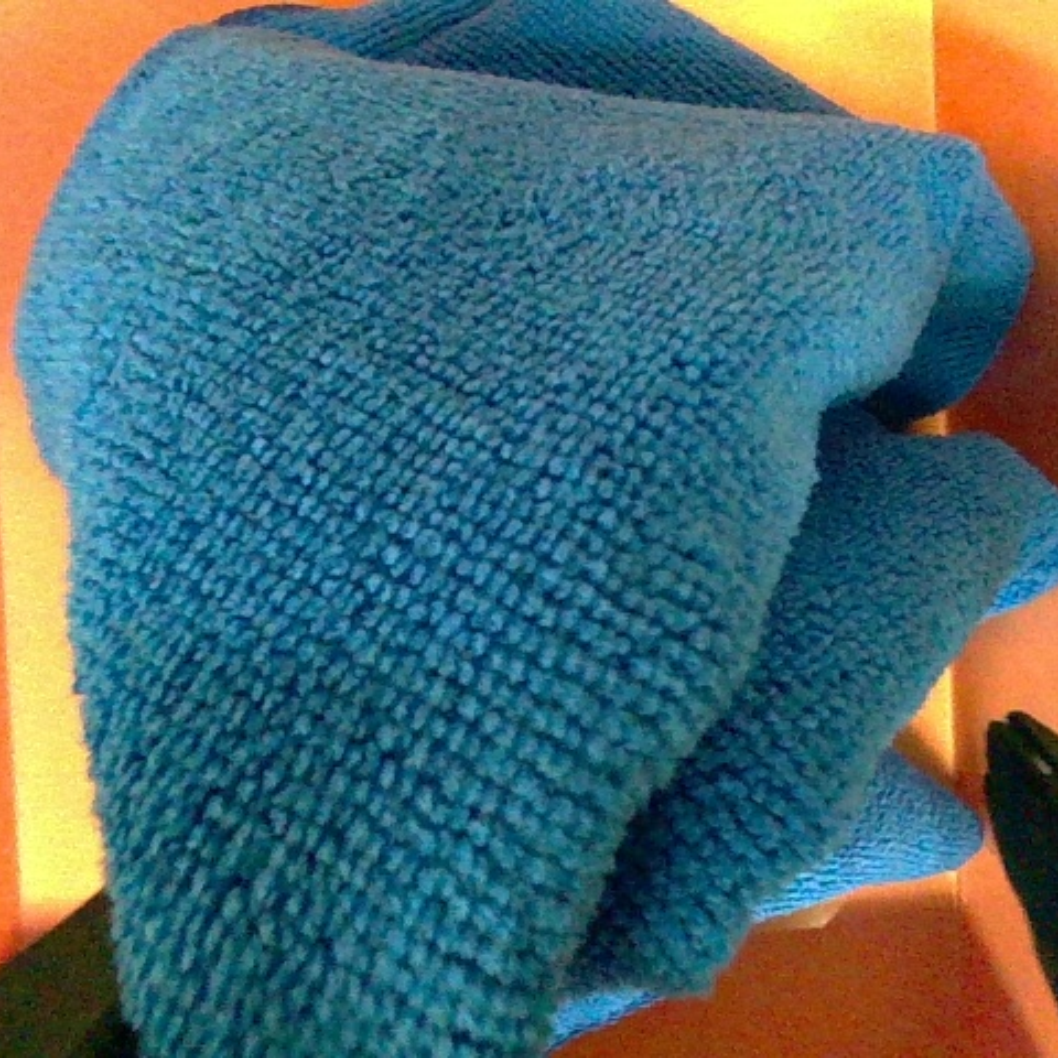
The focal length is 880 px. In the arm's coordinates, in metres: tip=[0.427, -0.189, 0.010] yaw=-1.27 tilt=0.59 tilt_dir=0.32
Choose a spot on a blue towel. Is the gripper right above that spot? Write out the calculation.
Blue towel: at (470, 486)
Going straight down, the gripper lands at: (648, 736)
Offset right in the image ≈ -0.017 m
Offset up in the image ≈ 0.024 m
Image right, in the arm's axes = (cos(yaw), sin(yaw)) = (cos(-1.27), sin(-1.27)) = (0.296, -0.955)
Image up, in the arm's axes = (-sin(yaw), cos(yaw)) = (0.955, 0.296)
Move = offset right · image right + offset up · image up = -0.017 · (0.296, -0.955) + 0.024 · (0.955, 0.296) = (0.018, 0.023) m
Target = tip + move = (0.427, -0.189) + (0.018, 0.023) = (0.445, -0.166) m
Length of the move = √(0.018² + 0.023²) = 0.029 m
Lined up (within 0.02 m)? 0.029 ≥ 0.02, so no
